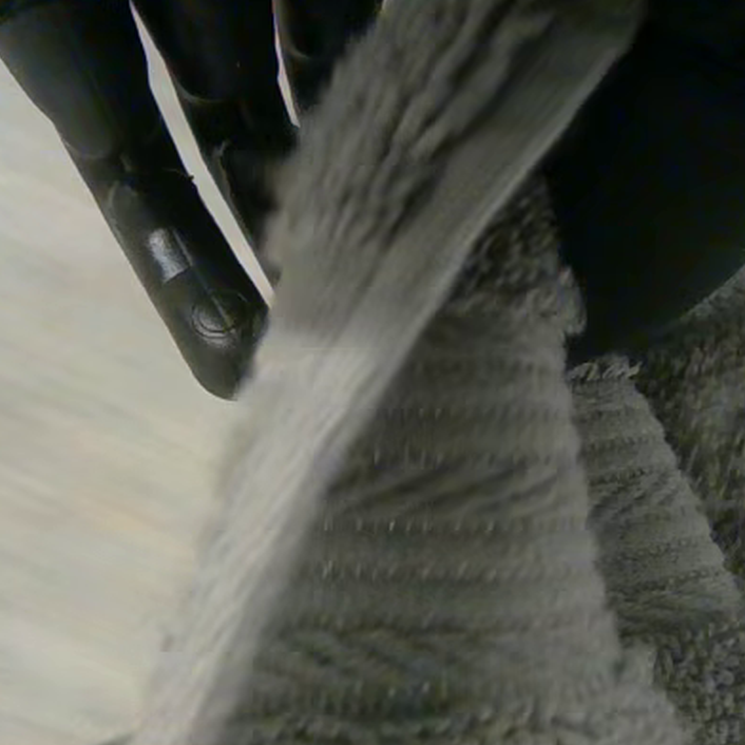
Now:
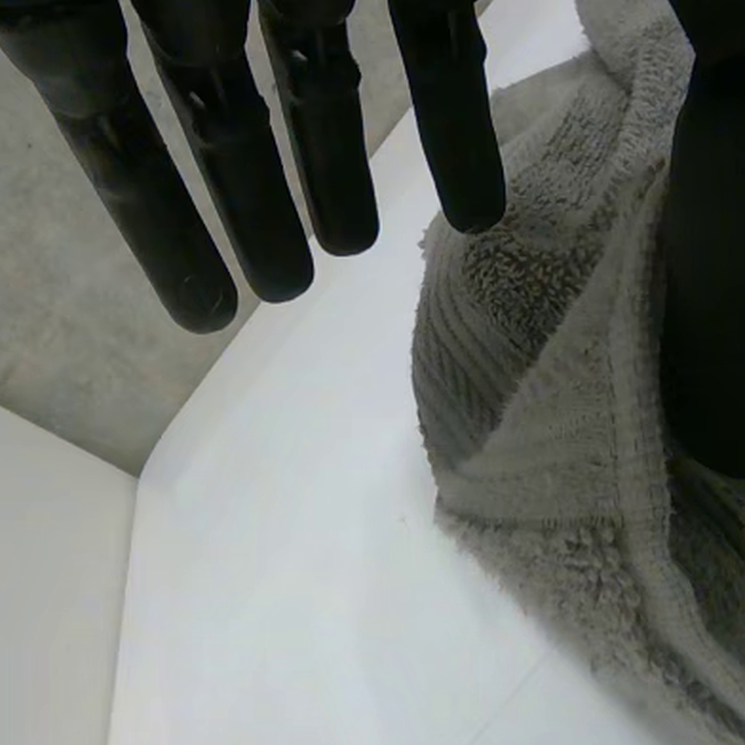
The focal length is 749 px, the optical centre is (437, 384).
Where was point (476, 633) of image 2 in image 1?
out of view
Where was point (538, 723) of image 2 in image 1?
out of view
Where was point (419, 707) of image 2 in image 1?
out of view
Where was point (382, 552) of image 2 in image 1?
out of view
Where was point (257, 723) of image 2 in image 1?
out of view
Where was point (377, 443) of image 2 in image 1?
out of view
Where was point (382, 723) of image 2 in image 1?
out of view
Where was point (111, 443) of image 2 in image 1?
out of view
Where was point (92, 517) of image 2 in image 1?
out of view
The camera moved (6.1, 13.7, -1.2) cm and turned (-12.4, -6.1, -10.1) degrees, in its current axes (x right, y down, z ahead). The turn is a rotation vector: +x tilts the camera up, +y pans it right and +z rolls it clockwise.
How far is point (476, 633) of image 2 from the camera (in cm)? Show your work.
Same point in image 1: out of view, so can't triangulate
Depth by eye ≈ 20.9 cm
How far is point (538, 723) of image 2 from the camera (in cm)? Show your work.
Same point in image 1: out of view, so can't triangulate
Depth by eye ≈ 17.4 cm
